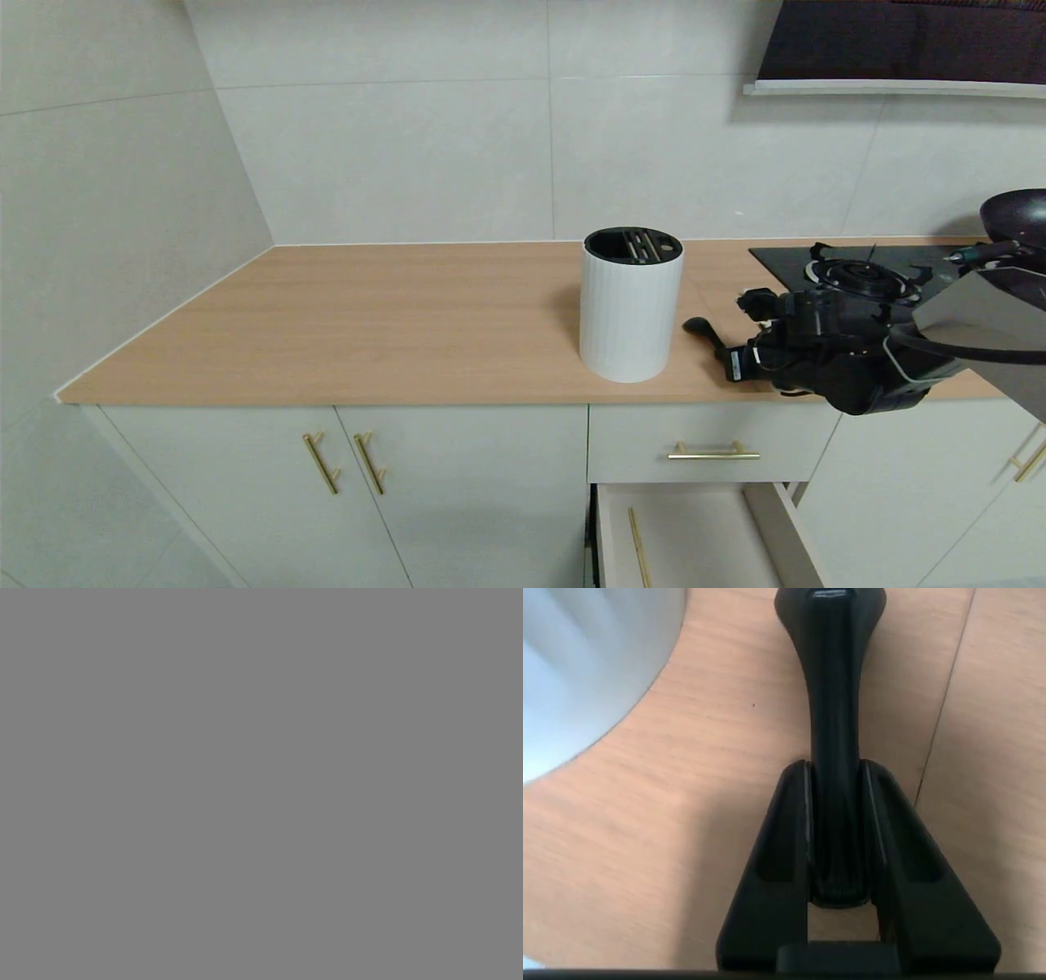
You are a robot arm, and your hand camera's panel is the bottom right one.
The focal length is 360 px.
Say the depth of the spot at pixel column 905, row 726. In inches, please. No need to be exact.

6 in.

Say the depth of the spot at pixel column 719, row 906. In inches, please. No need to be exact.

5 in.

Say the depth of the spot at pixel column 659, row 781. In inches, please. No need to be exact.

6 in.

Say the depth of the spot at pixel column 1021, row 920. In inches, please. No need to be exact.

5 in.

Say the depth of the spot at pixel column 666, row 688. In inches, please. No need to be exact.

7 in.

